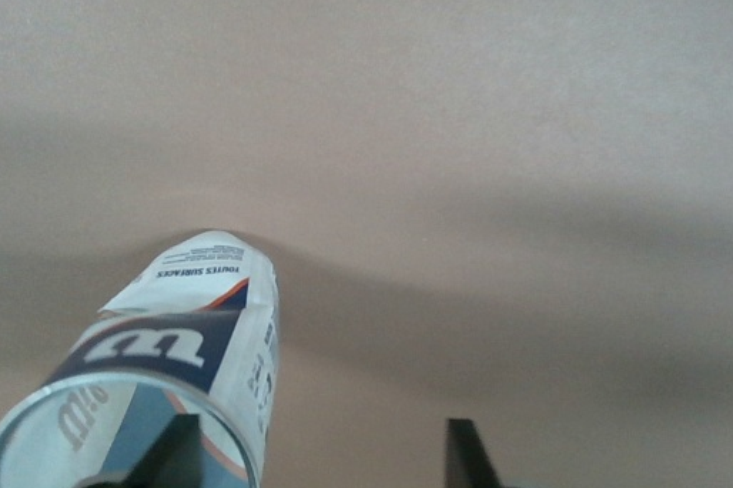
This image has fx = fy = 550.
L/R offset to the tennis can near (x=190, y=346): 1.6 inches left.
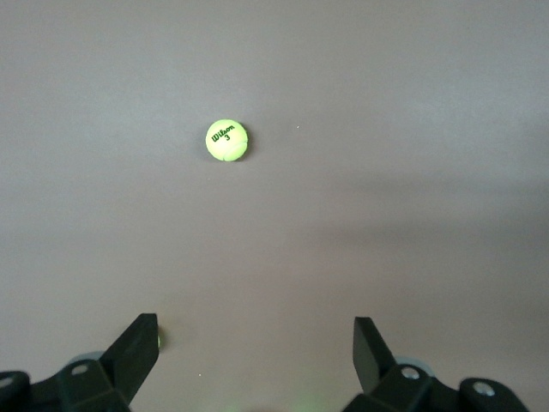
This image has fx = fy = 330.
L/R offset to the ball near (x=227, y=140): 2.7 inches left.
